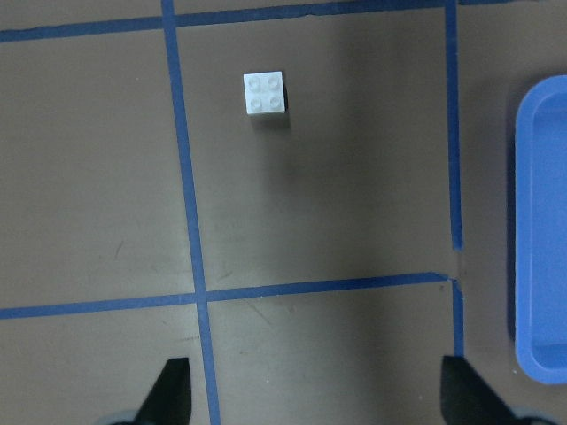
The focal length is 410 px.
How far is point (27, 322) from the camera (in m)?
0.372
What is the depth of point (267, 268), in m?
0.368
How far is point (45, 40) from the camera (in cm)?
34.1
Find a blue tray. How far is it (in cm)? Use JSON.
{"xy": [542, 114], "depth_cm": 34.8}
